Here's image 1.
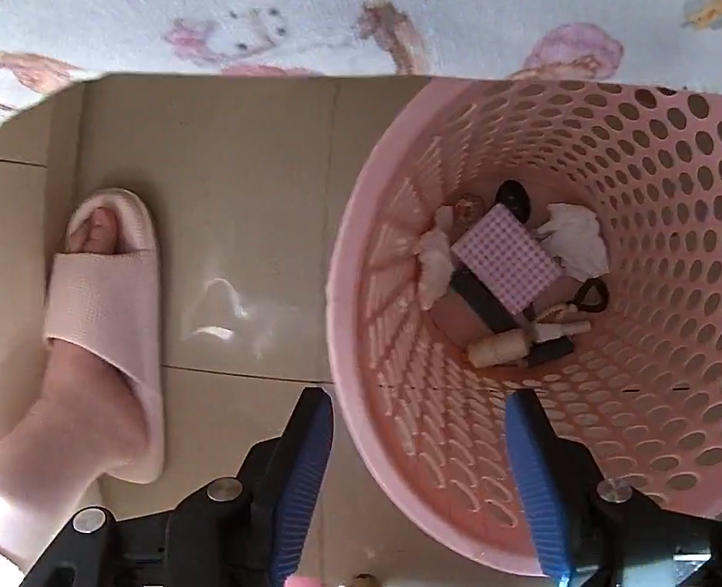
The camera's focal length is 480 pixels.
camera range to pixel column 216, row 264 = 0.396 m.
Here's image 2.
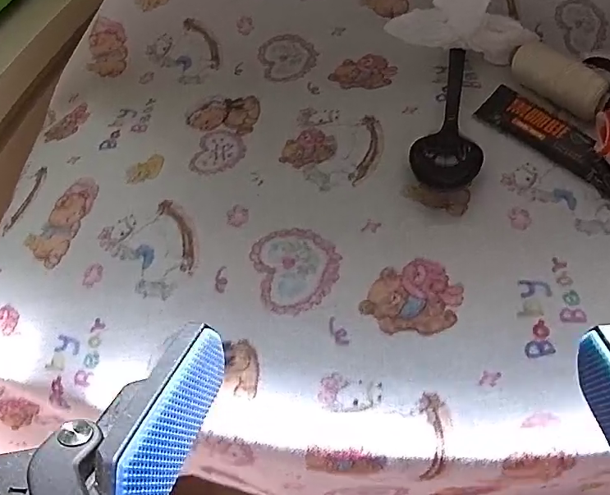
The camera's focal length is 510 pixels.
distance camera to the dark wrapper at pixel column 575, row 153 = 0.188 m.
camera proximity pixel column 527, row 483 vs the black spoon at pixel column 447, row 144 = Pixel column 527, row 483.
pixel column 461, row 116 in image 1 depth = 0.191 m.
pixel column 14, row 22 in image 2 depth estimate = 0.314 m.
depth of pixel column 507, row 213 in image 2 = 0.183 m.
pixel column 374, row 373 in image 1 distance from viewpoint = 0.191 m.
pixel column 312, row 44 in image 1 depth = 0.069 m.
